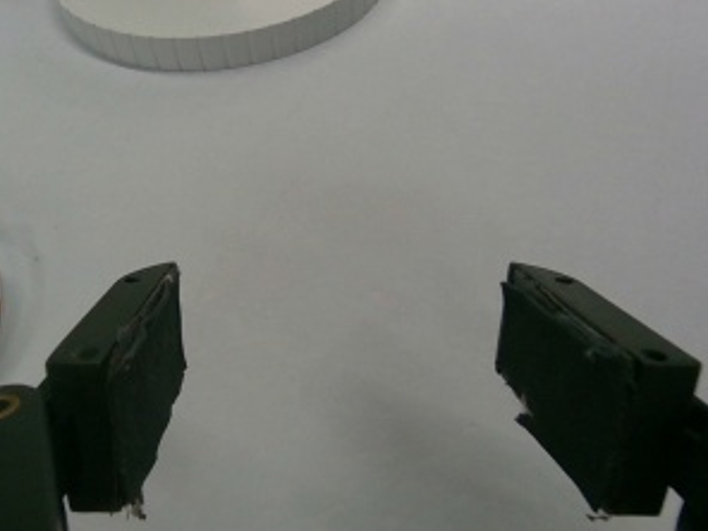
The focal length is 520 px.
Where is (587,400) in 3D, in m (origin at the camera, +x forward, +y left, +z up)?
(0.077, -0.033, -0.019)

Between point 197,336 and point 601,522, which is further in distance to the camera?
point 197,336

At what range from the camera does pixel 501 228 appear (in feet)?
0.561

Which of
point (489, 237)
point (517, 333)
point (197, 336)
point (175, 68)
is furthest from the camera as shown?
point (175, 68)

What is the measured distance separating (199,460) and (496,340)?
0.281 feet

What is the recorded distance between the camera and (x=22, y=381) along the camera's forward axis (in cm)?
13.6

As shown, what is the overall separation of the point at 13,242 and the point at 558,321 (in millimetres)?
167

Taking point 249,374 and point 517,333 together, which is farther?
point 249,374

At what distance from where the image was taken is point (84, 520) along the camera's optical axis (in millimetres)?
114

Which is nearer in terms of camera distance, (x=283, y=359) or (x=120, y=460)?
(x=120, y=460)

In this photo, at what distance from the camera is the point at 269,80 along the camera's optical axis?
21.0cm

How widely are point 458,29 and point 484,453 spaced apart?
17.8 cm

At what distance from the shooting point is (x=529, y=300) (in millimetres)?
89

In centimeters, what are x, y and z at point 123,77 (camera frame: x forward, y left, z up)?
(21.1, 9.8, 8.0)

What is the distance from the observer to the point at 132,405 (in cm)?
6.9

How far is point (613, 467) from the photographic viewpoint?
7.3 centimetres

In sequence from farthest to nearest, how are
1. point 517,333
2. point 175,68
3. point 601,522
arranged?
1. point 175,68
2. point 601,522
3. point 517,333

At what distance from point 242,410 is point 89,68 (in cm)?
17.1

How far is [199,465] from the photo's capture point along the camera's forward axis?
12.7 centimetres

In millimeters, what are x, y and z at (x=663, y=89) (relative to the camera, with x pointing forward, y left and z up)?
(211, -116, 67)

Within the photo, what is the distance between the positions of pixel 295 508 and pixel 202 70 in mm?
175

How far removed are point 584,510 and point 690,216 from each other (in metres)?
0.102

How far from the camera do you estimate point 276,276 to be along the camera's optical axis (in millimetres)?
158
